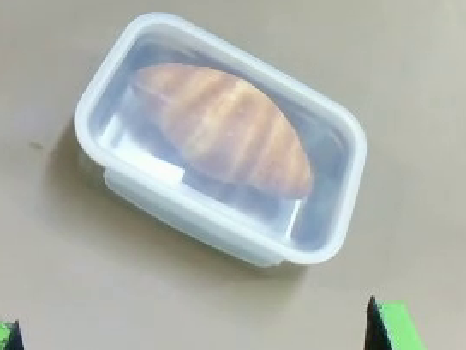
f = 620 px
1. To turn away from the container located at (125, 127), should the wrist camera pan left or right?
right
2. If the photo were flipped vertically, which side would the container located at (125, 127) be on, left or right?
left
